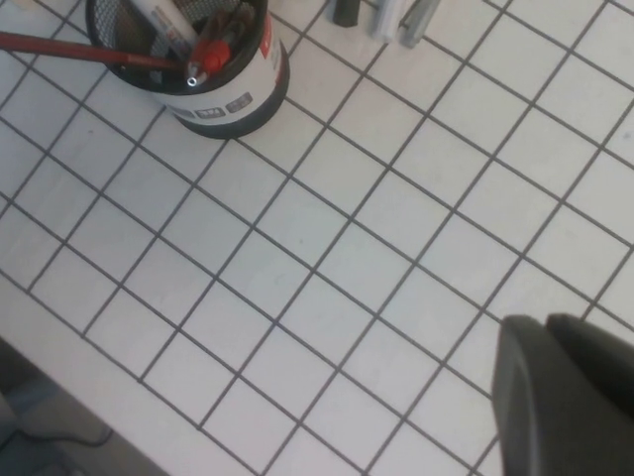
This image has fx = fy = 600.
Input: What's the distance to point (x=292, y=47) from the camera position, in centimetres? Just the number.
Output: 38.9
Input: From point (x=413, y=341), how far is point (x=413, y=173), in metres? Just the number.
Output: 0.103
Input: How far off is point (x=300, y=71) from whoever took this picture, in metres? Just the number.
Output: 0.386
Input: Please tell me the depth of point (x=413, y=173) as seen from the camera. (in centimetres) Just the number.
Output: 37.1
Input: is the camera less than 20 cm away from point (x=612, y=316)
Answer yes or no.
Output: No.
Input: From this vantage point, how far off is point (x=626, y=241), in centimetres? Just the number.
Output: 35.2
